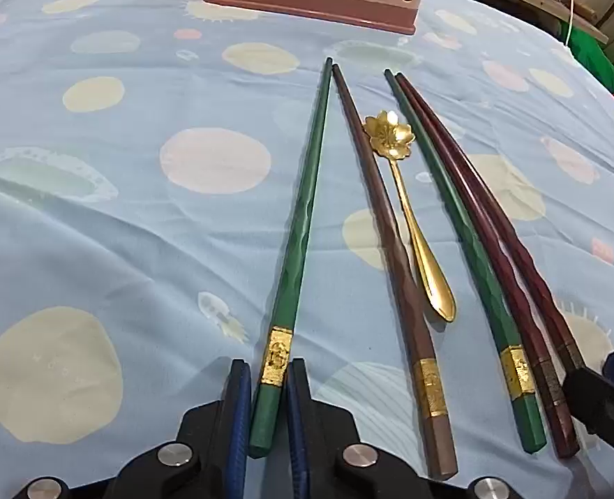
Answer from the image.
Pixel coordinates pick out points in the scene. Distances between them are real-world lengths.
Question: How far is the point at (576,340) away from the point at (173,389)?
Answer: 16.2 centimeters

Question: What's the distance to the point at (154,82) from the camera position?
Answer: 21.2 centimeters

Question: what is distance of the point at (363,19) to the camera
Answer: 32.5 centimeters

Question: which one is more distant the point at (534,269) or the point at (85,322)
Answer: the point at (534,269)

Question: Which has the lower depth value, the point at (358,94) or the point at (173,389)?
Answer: the point at (173,389)

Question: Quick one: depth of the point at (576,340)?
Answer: 15.8 centimeters

